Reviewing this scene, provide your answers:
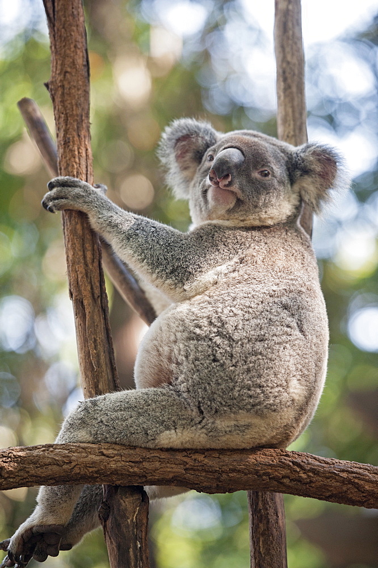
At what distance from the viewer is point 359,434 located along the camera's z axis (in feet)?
26.9

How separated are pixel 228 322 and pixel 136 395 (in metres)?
0.61

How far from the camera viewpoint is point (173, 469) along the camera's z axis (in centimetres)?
244

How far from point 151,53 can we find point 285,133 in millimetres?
5187

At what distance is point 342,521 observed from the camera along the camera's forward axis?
779cm

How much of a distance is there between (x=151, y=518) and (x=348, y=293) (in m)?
4.78

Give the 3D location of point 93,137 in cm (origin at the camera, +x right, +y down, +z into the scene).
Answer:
(-151, -233, 818)

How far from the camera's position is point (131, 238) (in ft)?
9.71

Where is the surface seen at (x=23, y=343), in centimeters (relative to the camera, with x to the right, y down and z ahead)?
(-284, 102, 886)

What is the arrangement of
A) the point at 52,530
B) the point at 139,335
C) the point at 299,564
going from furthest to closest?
1. the point at 299,564
2. the point at 139,335
3. the point at 52,530

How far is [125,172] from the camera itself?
25.4 feet

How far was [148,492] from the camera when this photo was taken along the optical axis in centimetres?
322

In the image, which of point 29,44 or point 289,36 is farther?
point 29,44

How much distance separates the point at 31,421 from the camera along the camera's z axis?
8008 mm

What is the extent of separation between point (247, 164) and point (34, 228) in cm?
619

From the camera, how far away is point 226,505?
7996 millimetres

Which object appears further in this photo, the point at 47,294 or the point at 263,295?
the point at 47,294

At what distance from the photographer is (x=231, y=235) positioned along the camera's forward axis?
126 inches

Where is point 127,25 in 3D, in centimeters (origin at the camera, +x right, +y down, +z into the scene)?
(-101, -427, 854)

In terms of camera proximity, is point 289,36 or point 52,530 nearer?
point 52,530

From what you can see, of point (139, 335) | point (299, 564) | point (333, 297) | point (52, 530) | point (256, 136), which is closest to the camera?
point (52, 530)

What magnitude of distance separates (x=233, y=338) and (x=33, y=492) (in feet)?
18.8

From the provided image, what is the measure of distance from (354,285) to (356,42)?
427 cm
